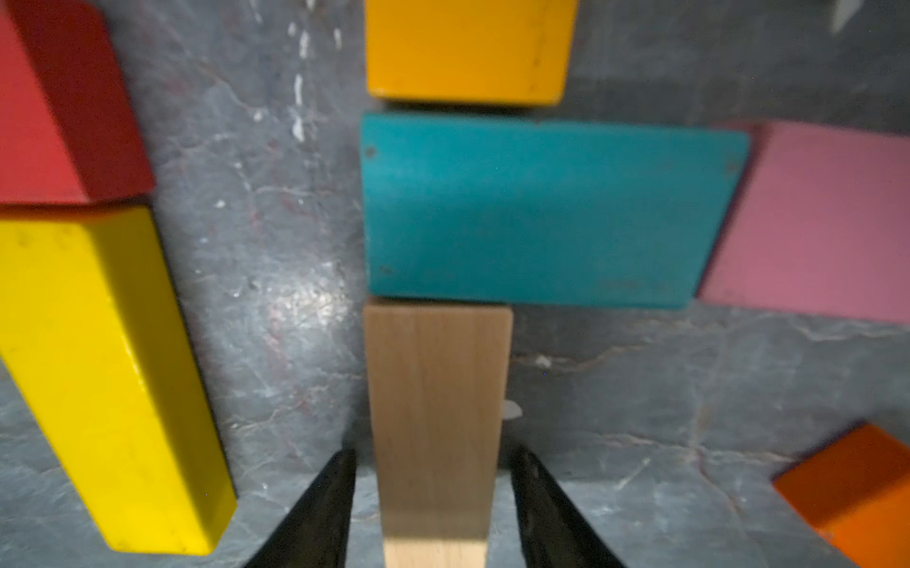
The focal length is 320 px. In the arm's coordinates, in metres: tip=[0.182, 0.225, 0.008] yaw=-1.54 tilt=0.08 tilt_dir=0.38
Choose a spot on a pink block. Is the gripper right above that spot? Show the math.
Pink block: at (818, 221)
Spot straight below the gripper: (444, 466)
Offset right in the image ≈ 0.063 m
Offset up in the image ≈ 0.072 m
Image right, in the arm's axes = (cos(yaw), sin(yaw)) = (cos(-1.54), sin(-1.54)) = (0.031, -1.000)
Image up, in the arm's axes = (-sin(yaw), cos(yaw)) = (1.000, 0.031)
Move = offset right × image right + offset up × image up = 0.063 × (0.031, -1.000) + 0.072 × (1.000, 0.031) = (0.074, -0.061) m
Goal = tip + move = (0.182, 0.225) + (0.074, -0.061) = (0.256, 0.164) m
Length of the move = √(0.074² + (-0.061)²) = 0.096 m
Lined up (within 0.02 m)? 0.096 ≥ 0.02, so no
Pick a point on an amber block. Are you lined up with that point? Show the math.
Amber block: at (468, 49)
Spot straight below the gripper: (444, 466)
Offset right in the image ≈ 0.004 m
Offset up in the image ≈ 0.095 m
Image right, in the arm's axes = (cos(yaw), sin(yaw)) = (cos(-1.54), sin(-1.54)) = (0.031, -1.000)
Image up, in the arm's axes = (-sin(yaw), cos(yaw)) = (1.000, 0.031)
Move = offset right × image right + offset up × image up = 0.004 × (0.031, -1.000) + 0.095 × (1.000, 0.031) = (0.095, -0.001) m
Goal = tip + move = (0.182, 0.225) + (0.095, -0.001) = (0.277, 0.224) m
Length of the move = √(0.095² + (-0.001)²) = 0.095 m
Lined up (within 0.02 m)? 0.095 ≥ 0.02, so no
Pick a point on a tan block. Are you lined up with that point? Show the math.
Tan block: at (436, 417)
Spot straight below the gripper: (444, 466)
Offset right in the image ≈ -0.001 m
Offset up in the image ≈ 0.029 m
Image right, in the arm's axes = (cos(yaw), sin(yaw)) = (cos(-1.54), sin(-1.54)) = (0.031, -1.000)
Image up, in the arm's axes = (-sin(yaw), cos(yaw)) = (1.000, 0.031)
Move = offset right × image right + offset up × image up = -0.001 × (0.031, -1.000) + 0.029 × (1.000, 0.031) = (0.029, 0.002) m
Goal = tip + move = (0.182, 0.225) + (0.029, 0.002) = (0.211, 0.227) m
Length of the move = √(0.029² + 0.002²) = 0.029 m
Lined up (within 0.02 m)? 0.029 ≥ 0.02, so no
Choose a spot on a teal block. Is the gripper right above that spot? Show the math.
Teal block: at (542, 211)
Spot straight below the gripper: (444, 466)
Offset right in the image ≈ 0.016 m
Offset up in the image ≈ 0.074 m
Image right, in the arm's axes = (cos(yaw), sin(yaw)) = (cos(-1.54), sin(-1.54)) = (0.031, -1.000)
Image up, in the arm's axes = (-sin(yaw), cos(yaw)) = (1.000, 0.031)
Move = offset right × image right + offset up × image up = 0.016 × (0.031, -1.000) + 0.074 × (1.000, 0.031) = (0.074, -0.014) m
Goal = tip + move = (0.182, 0.225) + (0.074, -0.014) = (0.256, 0.211) m
Length of the move = √(0.074² + (-0.014)²) = 0.075 m
Lined up (within 0.02 m)? 0.075 ≥ 0.02, so no
